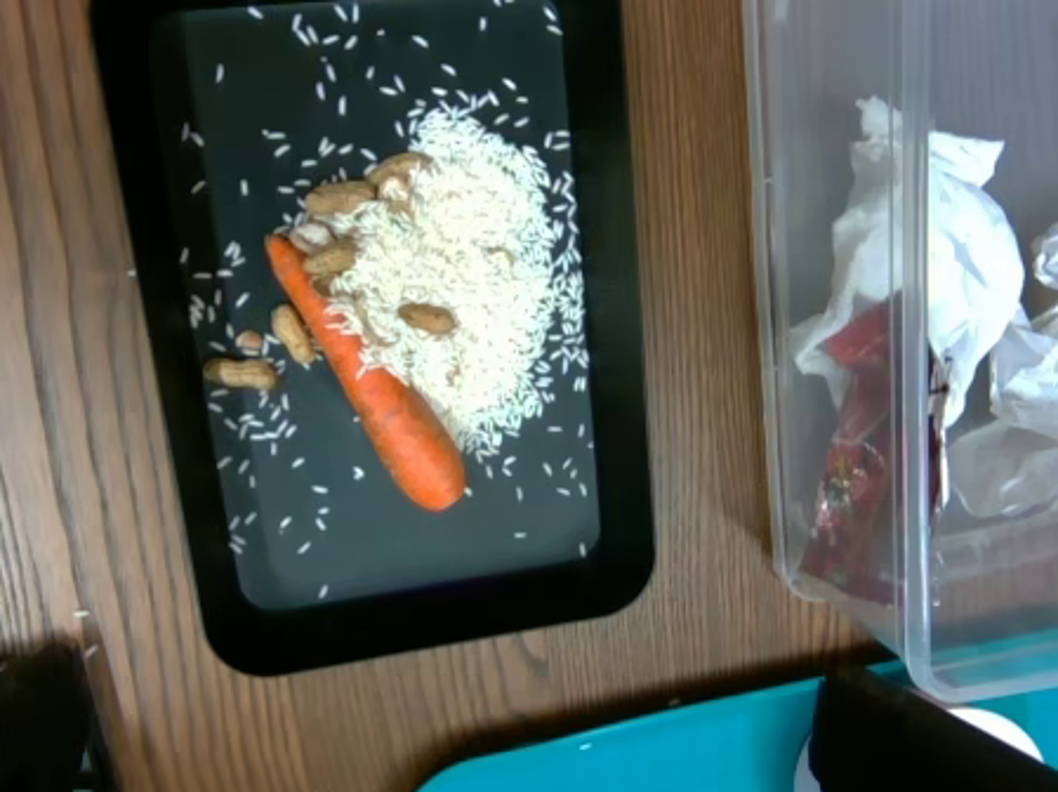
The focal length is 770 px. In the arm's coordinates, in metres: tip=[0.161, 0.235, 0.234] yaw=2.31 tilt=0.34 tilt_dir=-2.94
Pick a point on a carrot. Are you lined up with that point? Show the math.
Carrot: pixel (415, 449)
Spot straight below the gripper: (349, 413)
Gap right in the image ≈ 0.026 m
Gap up in the image ≈ -0.013 m
Image right, in the arm's axes = (cos(yaw), sin(yaw)) = (cos(2.31), sin(2.31)) = (-0.674, 0.739)
Image up, in the arm's axes = (-sin(yaw), cos(yaw)) = (-0.739, -0.674)
Move = gap right · image right + gap up · image up = 0.026 · (-0.674, 0.739) + (-0.013) · (-0.739, -0.674) = (-0.008, 0.028) m
New position = tip + move = (0.161, 0.235) + (-0.008, 0.028) = (0.153, 0.263) m
Distance to move = √((-0.008)² + 0.028²) = 0.029 m
Lined up (within 0.02 m)? 0.029 ≥ 0.02, so no
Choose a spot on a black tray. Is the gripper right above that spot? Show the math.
Black tray: pixel (406, 578)
Spot straight below the gripper: (349, 413)
Gap right in the image ≈ 0.025 m
Gap up in the image ≈ -0.077 m
Image right, in the arm's axes = (cos(yaw), sin(yaw)) = (cos(2.31), sin(2.31)) = (-0.674, 0.739)
Image up, in the arm's axes = (-sin(yaw), cos(yaw)) = (-0.739, -0.674)
Move = gap right · image right + gap up · image up = 0.025 · (-0.674, 0.739) + (-0.077) · (-0.739, -0.674) = (0.040, 0.070) m
New position = tip + move = (0.161, 0.235) + (0.040, 0.070) = (0.201, 0.305) m
Distance to move = √(0.040² + 0.070²) = 0.081 m
Lined up (within 0.02 m)? 0.081 ≥ 0.02, so no
